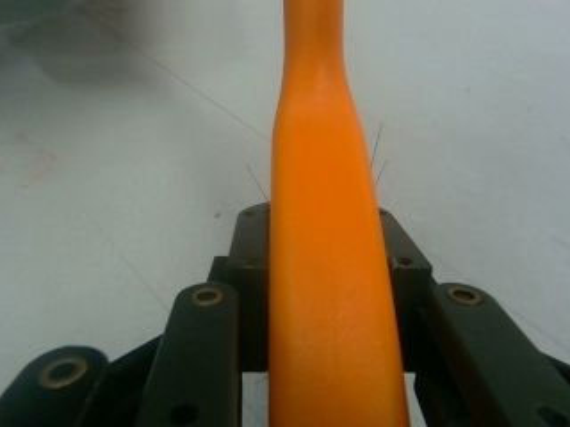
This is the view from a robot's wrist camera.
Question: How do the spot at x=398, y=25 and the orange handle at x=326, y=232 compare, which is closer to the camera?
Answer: orange handle at x=326, y=232

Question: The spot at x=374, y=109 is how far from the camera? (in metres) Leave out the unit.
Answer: 0.205

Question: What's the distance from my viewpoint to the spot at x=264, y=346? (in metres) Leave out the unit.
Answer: 0.078

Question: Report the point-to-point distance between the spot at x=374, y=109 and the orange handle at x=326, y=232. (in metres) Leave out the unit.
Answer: 0.146

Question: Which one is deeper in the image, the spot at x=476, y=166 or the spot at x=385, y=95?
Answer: spot at x=385, y=95

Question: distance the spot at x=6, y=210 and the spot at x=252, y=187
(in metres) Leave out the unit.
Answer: 0.133

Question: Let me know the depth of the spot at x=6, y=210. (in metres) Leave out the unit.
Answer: 0.201

